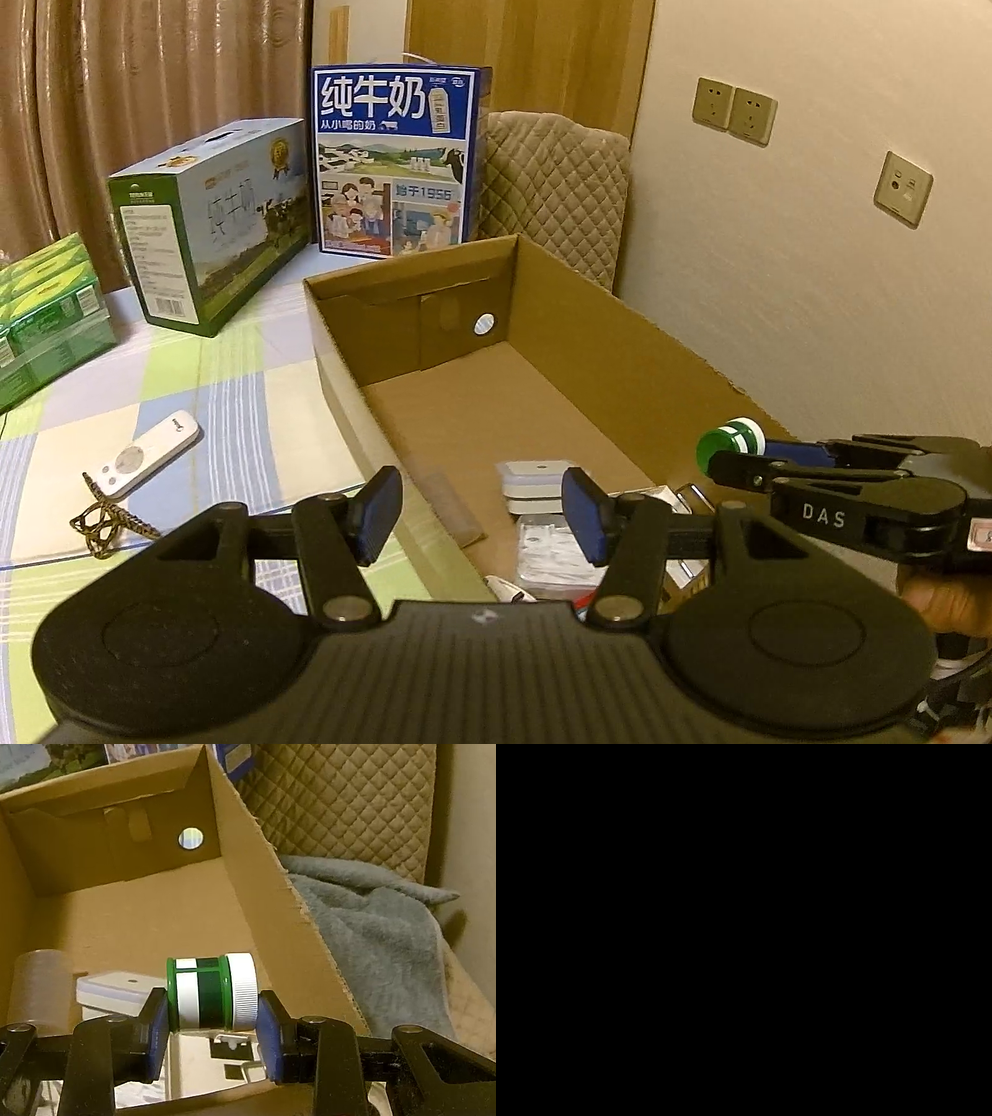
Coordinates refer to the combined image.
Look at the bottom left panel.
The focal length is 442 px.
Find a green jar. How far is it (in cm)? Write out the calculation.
Location: (210, 990)
Endpoints: (209, 957), (216, 1032)
Span in pixels = sqrt((216 - 209)^2 + (1032 - 957)^2) = 75 px
True span ≈ 2.6 cm
Depth = focal length * true span / span in pixels = 442 * 2.6 / 75 = 15.3 cm
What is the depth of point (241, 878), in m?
0.367
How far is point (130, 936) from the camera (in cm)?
39.4
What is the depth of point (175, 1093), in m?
0.232
